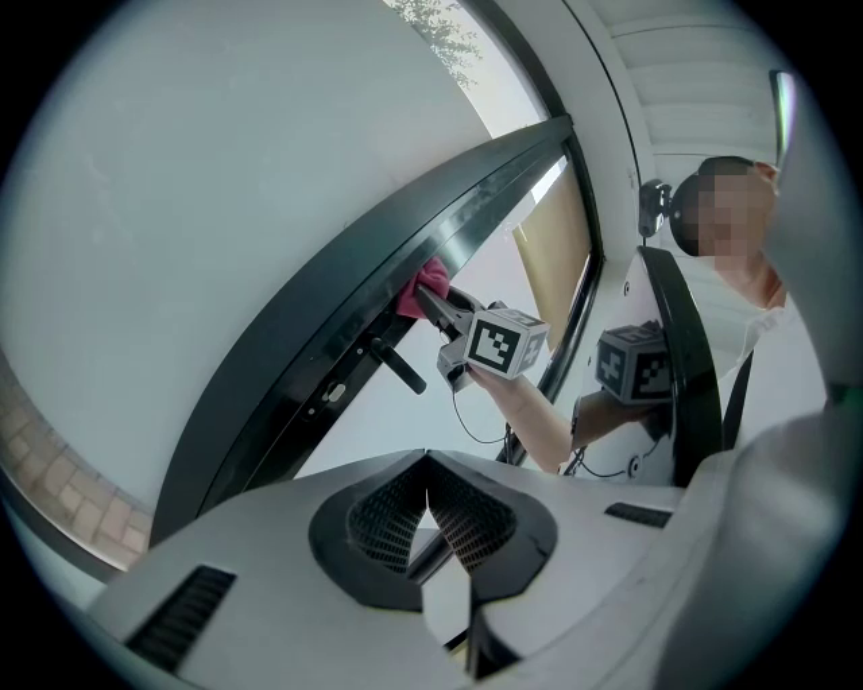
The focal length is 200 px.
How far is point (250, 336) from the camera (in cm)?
17.7
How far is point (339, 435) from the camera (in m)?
0.347
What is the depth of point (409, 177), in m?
0.312
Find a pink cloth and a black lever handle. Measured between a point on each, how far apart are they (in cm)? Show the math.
Pink cloth: at (433, 276), depth ≈ 30.2 cm
Black lever handle: at (382, 351), depth ≈ 28.2 cm
Offset across the image ≈ 13.3 cm
Depth offset = 30.2 - 28.2 = 2.0 cm
Total distance = √(offset across the image² + depth offset²) = √(13.3² + 2.0²) = 13.4 cm
